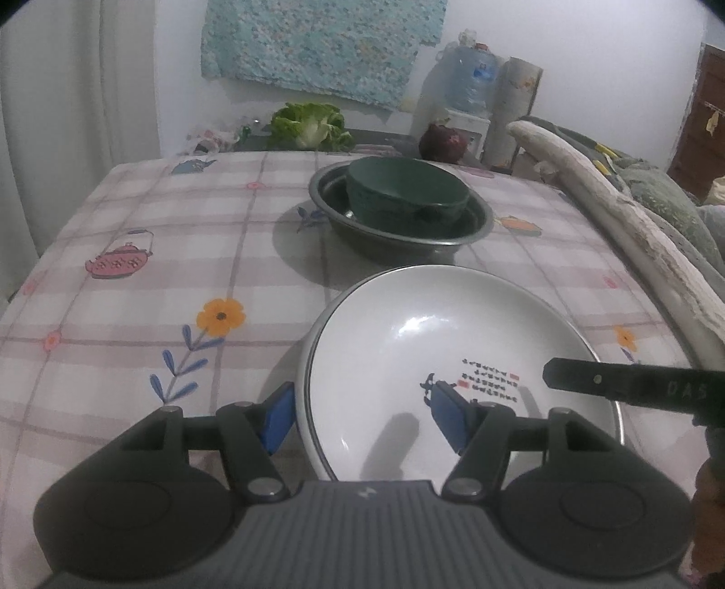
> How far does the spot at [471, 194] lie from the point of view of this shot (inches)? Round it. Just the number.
12
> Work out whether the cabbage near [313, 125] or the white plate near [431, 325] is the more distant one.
cabbage
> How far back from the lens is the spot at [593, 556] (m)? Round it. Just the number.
0.03
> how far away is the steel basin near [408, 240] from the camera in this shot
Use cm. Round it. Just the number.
23
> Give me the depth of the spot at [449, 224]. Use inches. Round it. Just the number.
11
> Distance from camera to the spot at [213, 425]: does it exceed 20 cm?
no
